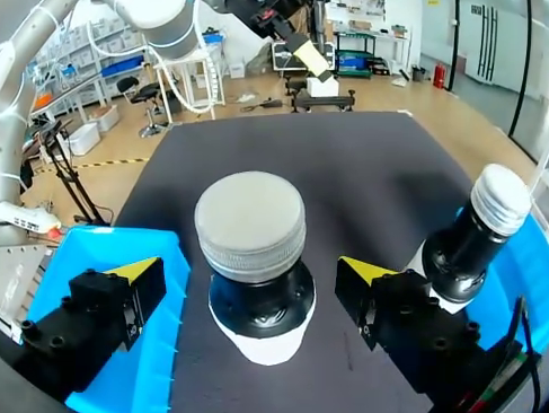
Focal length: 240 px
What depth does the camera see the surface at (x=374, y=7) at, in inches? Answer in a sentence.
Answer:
The depth of the surface at (x=374, y=7) is 115.0 inches.
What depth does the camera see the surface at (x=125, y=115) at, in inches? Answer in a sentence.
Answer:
The depth of the surface at (x=125, y=115) is 102.9 inches.
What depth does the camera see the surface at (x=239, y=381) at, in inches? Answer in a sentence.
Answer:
The depth of the surface at (x=239, y=381) is 7.3 inches.
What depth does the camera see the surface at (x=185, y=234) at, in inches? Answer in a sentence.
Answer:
The depth of the surface at (x=185, y=234) is 12.7 inches.
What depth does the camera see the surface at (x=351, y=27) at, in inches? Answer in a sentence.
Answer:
The depth of the surface at (x=351, y=27) is 126.0 inches.
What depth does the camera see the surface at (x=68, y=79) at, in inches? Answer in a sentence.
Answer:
The depth of the surface at (x=68, y=79) is 77.2 inches.
